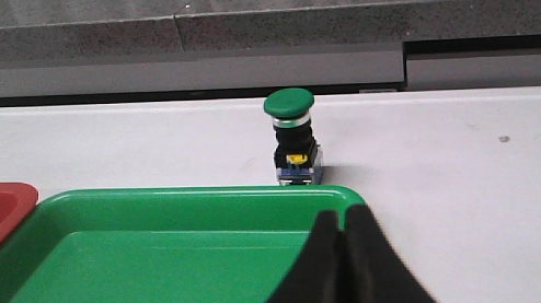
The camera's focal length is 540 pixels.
Query: From the camera's perspective, if the gripper moves sideways to knock the green button at (289,103) aside, is the gripper side farthest from the green button at (289,103) its right or left?
Result: Right
Query: Which gripper side, right or left, should face the green button at (289,103) for a sideways push, as the camera sees it?
Result: Left
